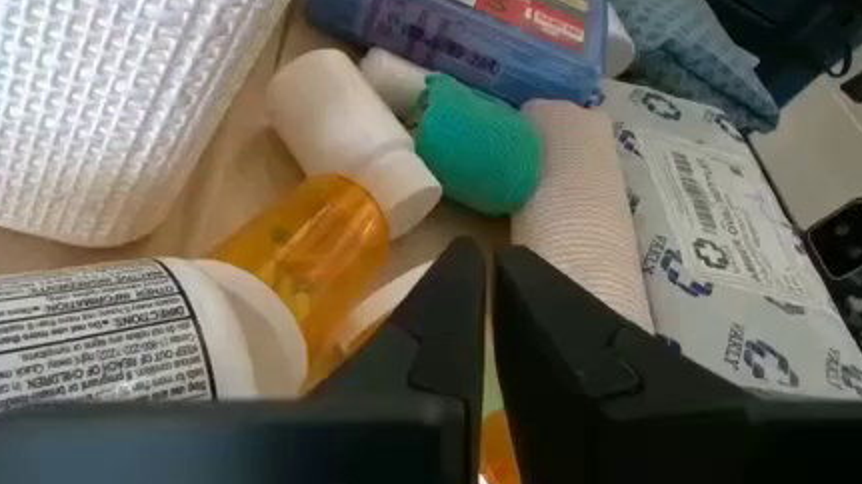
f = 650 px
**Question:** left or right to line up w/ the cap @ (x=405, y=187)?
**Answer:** left

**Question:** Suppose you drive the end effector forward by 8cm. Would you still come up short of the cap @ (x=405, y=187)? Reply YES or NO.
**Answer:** YES

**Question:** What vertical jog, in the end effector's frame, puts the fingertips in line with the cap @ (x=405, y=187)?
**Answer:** down 4.2cm

